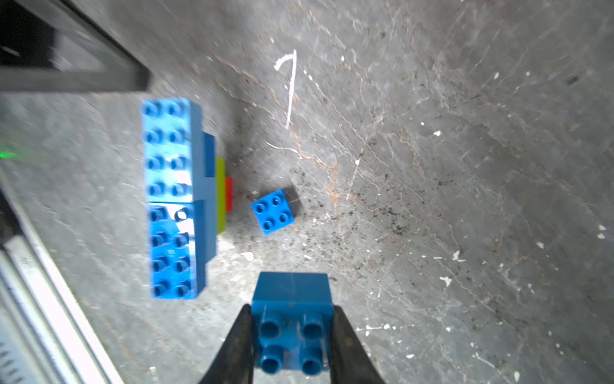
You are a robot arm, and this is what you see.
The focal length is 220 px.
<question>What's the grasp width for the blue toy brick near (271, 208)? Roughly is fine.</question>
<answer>roughly 3 cm</answer>
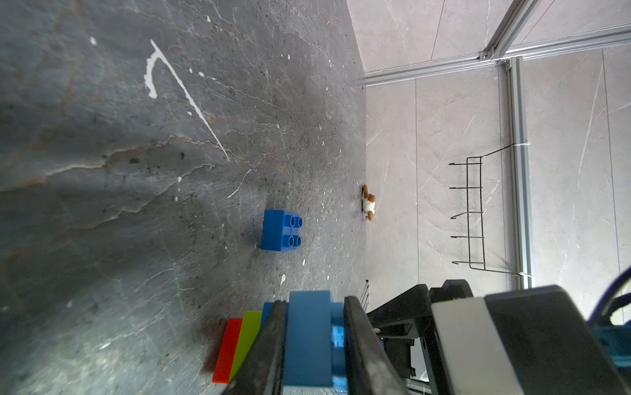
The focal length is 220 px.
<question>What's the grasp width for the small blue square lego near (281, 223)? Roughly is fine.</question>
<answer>roughly 3 cm</answer>
